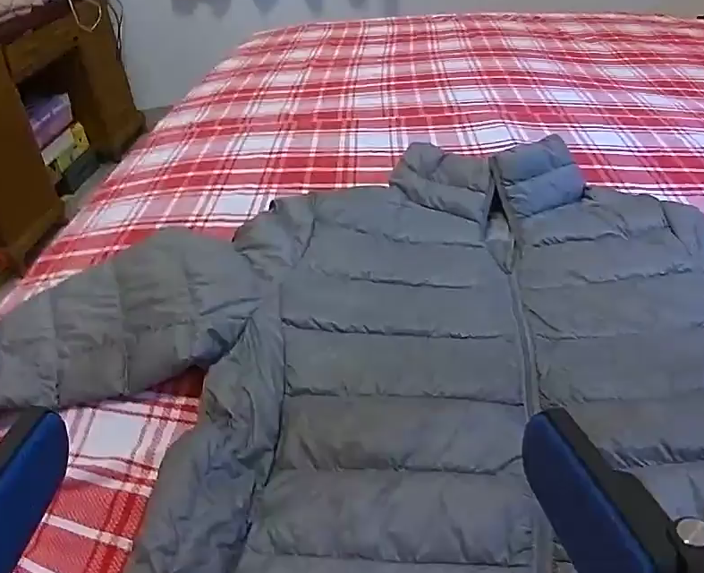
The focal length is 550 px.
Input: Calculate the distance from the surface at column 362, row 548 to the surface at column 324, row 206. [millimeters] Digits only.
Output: 332
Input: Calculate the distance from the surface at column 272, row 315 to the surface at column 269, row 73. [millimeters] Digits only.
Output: 755
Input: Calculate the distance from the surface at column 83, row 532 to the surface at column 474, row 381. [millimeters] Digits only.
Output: 277
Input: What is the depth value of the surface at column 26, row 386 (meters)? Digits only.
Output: 0.374
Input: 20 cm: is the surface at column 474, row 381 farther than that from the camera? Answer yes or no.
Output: Yes
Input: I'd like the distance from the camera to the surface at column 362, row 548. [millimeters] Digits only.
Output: 280
